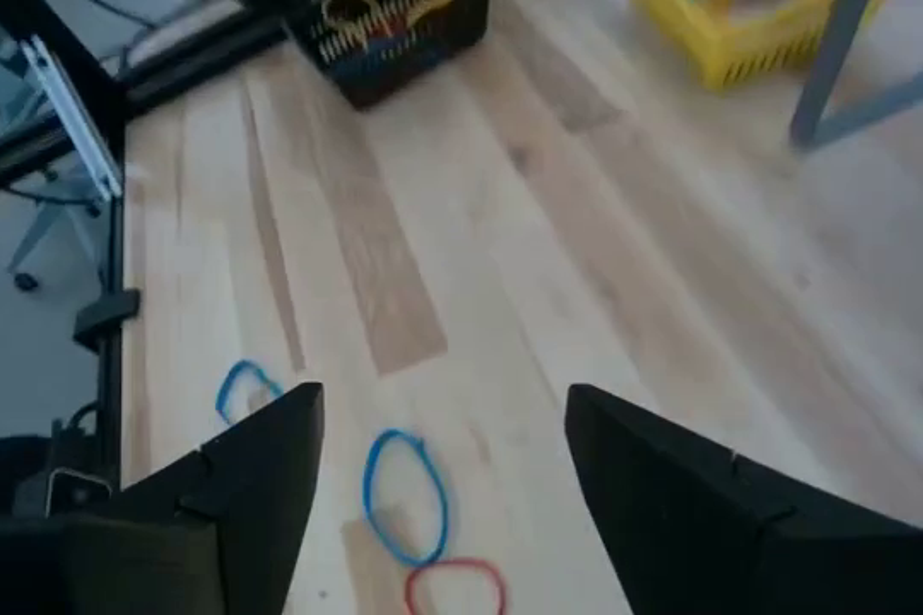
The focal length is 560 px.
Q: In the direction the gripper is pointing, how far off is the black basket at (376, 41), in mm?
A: Approximately 367 mm.
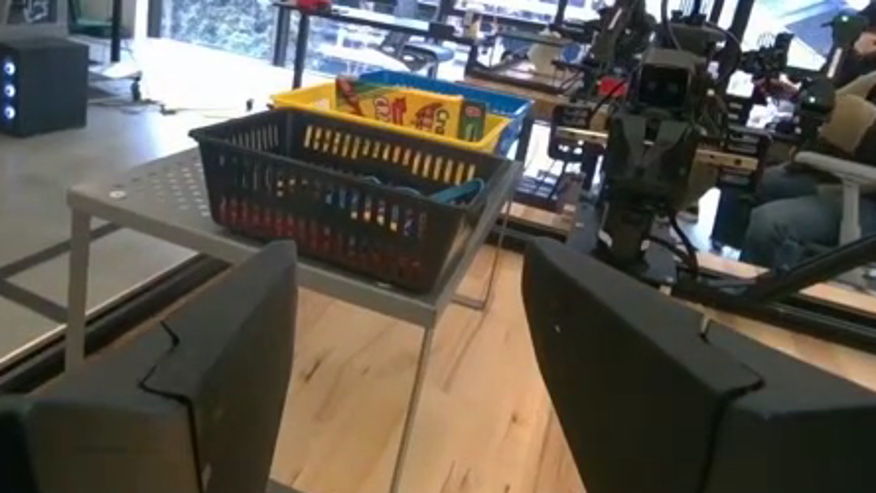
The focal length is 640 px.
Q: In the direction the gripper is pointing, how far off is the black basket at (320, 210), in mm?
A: Approximately 193 mm.
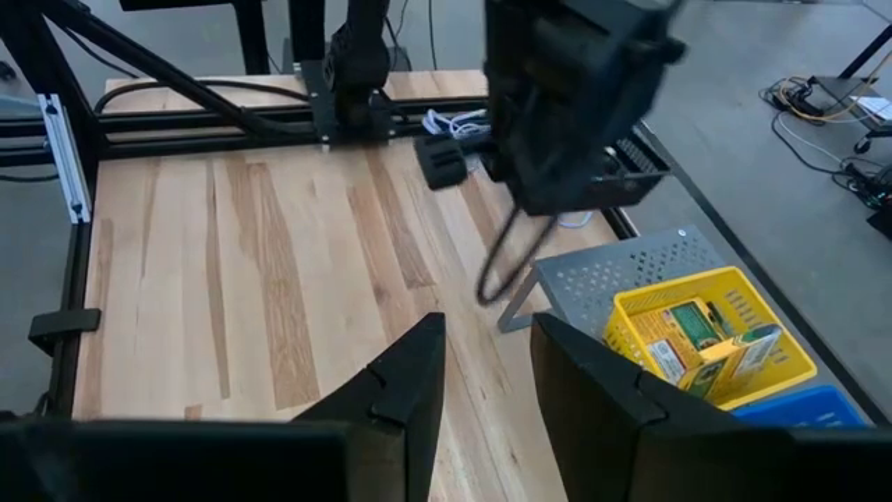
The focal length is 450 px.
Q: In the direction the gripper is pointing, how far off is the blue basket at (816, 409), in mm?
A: Approximately 211 mm.
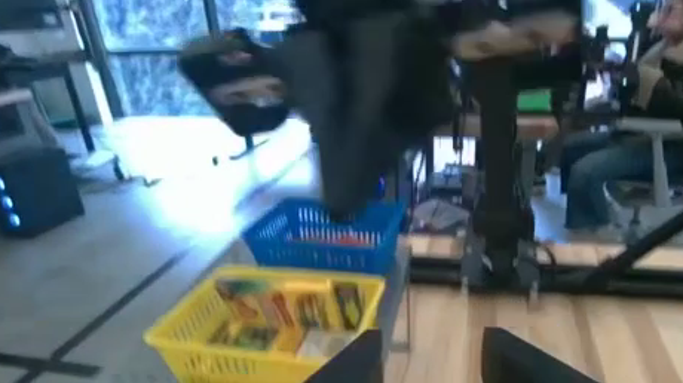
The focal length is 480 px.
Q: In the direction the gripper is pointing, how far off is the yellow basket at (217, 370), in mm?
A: Approximately 219 mm.
